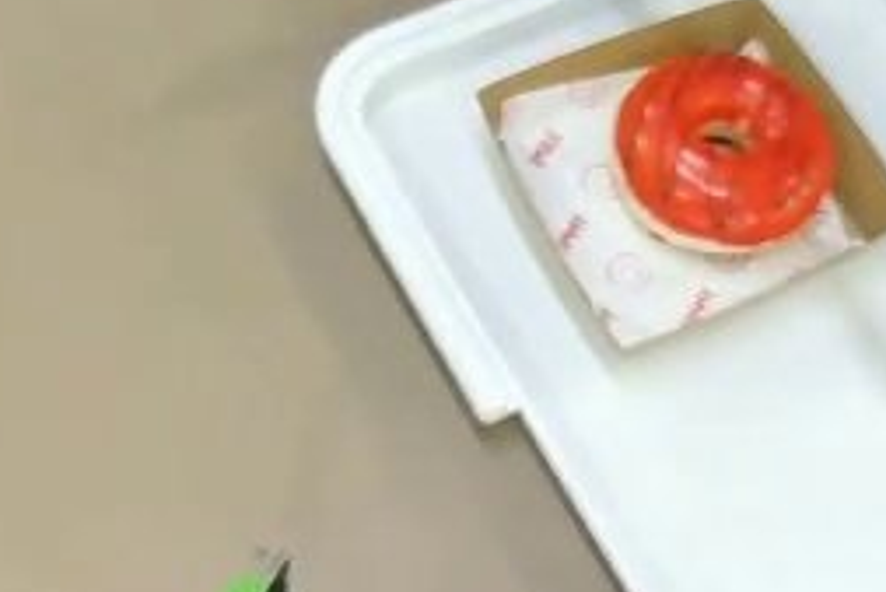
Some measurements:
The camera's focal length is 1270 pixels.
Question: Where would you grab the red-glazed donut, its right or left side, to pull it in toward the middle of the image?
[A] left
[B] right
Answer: [A] left

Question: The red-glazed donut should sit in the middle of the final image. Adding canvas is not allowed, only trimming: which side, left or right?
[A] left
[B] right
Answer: [A] left

